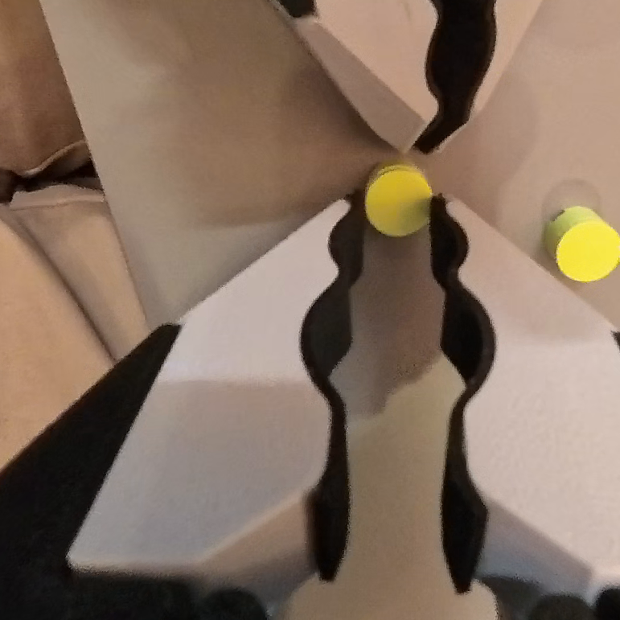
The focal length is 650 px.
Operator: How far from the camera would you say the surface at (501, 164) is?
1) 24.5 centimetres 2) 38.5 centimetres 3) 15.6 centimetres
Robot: 3
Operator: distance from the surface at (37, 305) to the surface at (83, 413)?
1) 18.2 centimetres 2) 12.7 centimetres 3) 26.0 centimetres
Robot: 1
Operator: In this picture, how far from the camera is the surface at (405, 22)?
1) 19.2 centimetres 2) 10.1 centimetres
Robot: 2
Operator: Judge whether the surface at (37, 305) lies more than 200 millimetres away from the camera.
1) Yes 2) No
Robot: 1
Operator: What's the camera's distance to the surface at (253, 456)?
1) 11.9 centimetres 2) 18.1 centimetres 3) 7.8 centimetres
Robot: 3
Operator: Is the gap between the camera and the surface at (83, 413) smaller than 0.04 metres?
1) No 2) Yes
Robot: 1
